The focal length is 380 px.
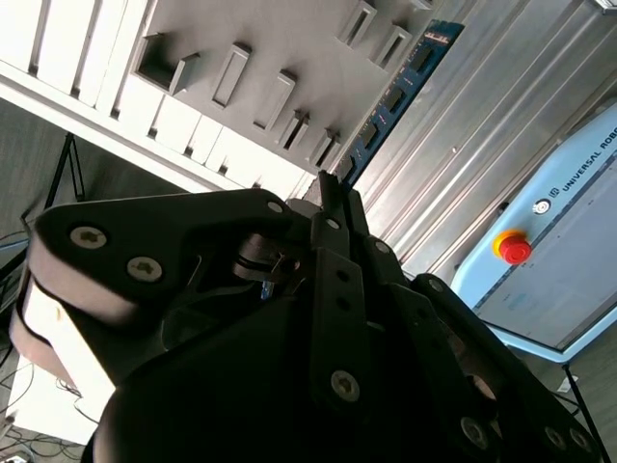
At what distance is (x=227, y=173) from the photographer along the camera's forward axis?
0.41 m

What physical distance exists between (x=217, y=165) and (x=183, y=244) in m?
0.34

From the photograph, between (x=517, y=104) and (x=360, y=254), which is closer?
(x=360, y=254)

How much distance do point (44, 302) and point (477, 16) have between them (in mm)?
385

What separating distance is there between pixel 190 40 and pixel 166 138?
0.10 m

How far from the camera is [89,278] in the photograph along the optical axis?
0.07m

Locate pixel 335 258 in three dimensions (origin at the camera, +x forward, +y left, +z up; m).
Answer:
(0.102, -0.007, -0.008)

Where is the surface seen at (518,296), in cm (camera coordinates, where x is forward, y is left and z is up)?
(45.2, -25.1, -8.1)

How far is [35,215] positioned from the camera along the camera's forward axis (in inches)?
54.77

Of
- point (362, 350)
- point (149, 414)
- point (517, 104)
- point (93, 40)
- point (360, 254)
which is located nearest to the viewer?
point (149, 414)

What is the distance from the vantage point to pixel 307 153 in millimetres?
394

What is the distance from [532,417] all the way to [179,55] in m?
0.37

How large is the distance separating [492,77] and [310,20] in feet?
0.59

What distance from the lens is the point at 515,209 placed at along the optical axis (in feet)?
1.28

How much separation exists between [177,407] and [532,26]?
0.41m

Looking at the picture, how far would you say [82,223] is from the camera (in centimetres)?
7.7

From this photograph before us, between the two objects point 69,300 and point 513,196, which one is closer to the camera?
point 69,300

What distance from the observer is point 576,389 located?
1715mm

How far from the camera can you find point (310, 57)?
34.7 centimetres

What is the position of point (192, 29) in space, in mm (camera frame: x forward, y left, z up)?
(336, 102, 177)

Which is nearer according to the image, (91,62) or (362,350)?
(362,350)

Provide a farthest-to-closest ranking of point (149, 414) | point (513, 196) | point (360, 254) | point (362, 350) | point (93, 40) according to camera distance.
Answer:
point (513, 196)
point (93, 40)
point (360, 254)
point (362, 350)
point (149, 414)

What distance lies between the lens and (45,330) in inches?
3.09
